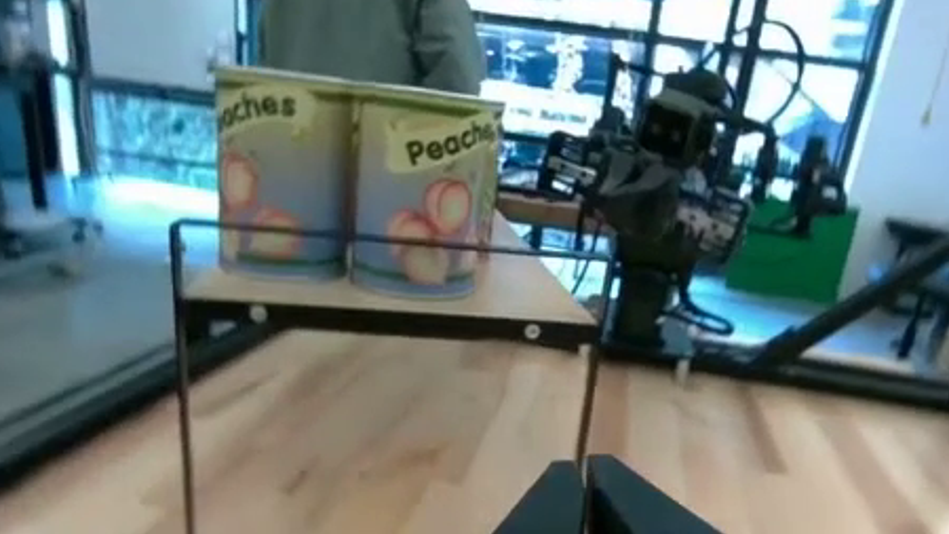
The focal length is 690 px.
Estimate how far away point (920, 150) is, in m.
3.590
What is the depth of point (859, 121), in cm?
358.7
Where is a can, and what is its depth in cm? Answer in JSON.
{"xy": [283, 110], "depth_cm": 31.7}
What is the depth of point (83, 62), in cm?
385.0
